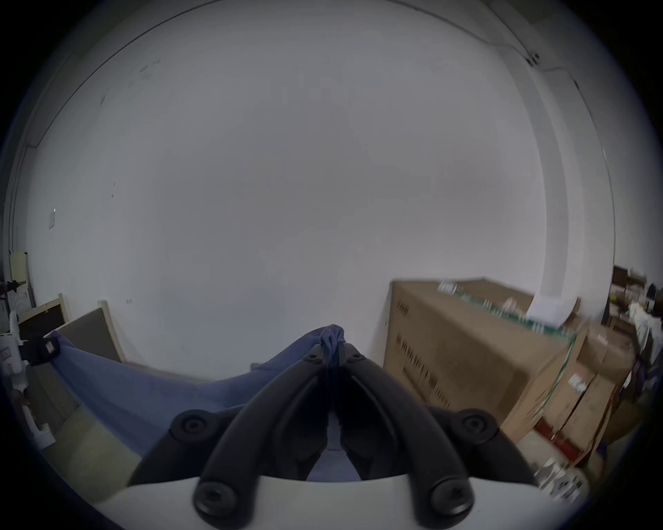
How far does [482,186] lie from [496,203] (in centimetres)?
13.0

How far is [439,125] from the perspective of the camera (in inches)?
25.93

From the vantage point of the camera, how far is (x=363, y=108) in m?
0.621

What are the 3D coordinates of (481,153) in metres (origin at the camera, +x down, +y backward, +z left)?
(-0.569, -0.694, -0.762)

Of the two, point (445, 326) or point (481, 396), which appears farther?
point (445, 326)

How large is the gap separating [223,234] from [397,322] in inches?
28.50

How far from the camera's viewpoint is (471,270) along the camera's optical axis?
2.570ft

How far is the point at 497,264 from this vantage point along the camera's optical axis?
31.24 inches

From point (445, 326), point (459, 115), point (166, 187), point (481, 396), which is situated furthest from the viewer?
point (459, 115)

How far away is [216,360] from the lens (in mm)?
709

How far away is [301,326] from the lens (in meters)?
0.734

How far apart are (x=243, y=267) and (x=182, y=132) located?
26.14 inches

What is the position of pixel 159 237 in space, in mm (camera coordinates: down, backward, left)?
(-117, -602, 715)

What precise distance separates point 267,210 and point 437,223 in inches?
26.51

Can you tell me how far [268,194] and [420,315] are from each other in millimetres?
640

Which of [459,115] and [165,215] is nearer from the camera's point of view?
[165,215]

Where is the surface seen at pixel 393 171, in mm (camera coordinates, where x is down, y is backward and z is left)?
(-364, -679, -238)

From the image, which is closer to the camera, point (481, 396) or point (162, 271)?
point (481, 396)

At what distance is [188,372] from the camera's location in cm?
70.0

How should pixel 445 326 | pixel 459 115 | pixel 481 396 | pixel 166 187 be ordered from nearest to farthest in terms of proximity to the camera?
pixel 481 396, pixel 445 326, pixel 166 187, pixel 459 115

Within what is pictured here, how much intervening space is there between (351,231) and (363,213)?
0.261 ft

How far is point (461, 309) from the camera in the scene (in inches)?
17.91

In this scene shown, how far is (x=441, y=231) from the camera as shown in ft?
2.423
